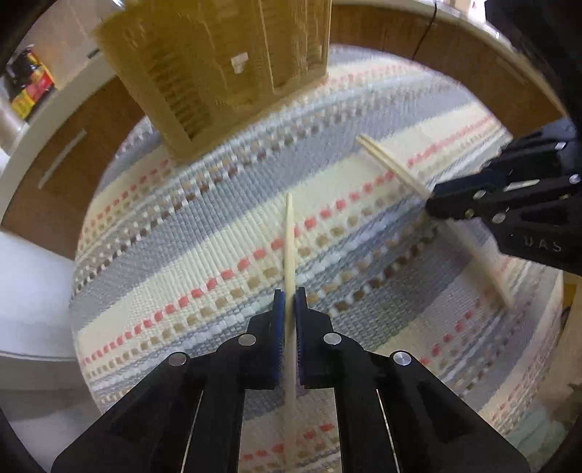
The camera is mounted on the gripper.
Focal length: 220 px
I'd like to know the distance between the striped woven mat seen at (226, 233) and point (200, 312).
=> Best guess: 5.7 centimeters.
Quick one: point (226, 356) or the striped woven mat seen at (226, 233), which is farther out from the camera?
=> I think the striped woven mat seen at (226, 233).
From point (329, 237), how far is point (226, 356)?
=> It comes to 9.9 centimeters.
What distance separates point (200, 312) from the camera?
=> 13.5 centimeters from the camera.
Between point (181, 101) and point (264, 273), what's the distance?
=> ~13.3 centimeters
From this vantage point, how far off is point (199, 120)?
=> I'd estimate 14.4 centimeters.
How far away from the viewer does point (264, 273) sit?
=> Depth: 14.0 centimeters.
Quick check: how far is point (199, 120) from point (122, 359)?
=> Approximately 20.2 centimeters.
